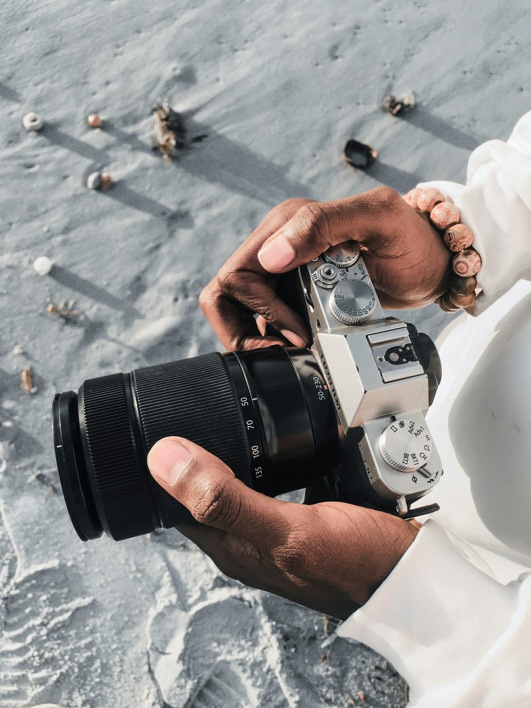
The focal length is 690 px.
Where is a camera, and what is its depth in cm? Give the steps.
Location: (265, 413)
Endpoints: (58, 467), (437, 368)
Size in pixels = sqrt((437 - 58)^2 + (467 - 368)^2) = 392 px
Physical size ≈ 15.8 cm
Distance from the camera = focal length * physical size / size in pixels = 690 * 15.8 / 392 = 27.8 cm
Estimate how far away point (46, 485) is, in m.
0.423
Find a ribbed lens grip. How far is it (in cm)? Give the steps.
Location: (192, 415)
Endpoints: (181, 360), (181, 522)
Size in pixels = 522 - 360 = 162 px
Physical size ≈ 6.5 cm
Distance from the camera = focal length * physical size / size in pixels = 690 * 6.5 / 162 = 27.7 cm
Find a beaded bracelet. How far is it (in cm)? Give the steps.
Location: (453, 243)
Endpoints: (430, 187), (470, 304)
Size in pixels = sqrt((470 - 430)^2 + (304 - 187)^2) = 124 px
Physical size ≈ 5.7 cm
Distance from the camera = focal length * physical size / size in pixels = 690 * 5.7 / 124 = 31.7 cm
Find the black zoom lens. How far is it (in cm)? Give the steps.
Location: (203, 412)
Endpoints: (59, 467), (330, 397)
Size in pixels = sqrt((330 - 59)^2 + (467 - 397)^2) = 280 px
Physical size ≈ 11.4 cm
Distance from the camera = focal length * physical size / size in pixels = 690 * 11.4 / 280 = 28.1 cm
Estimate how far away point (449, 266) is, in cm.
32.6
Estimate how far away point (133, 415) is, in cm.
27.8
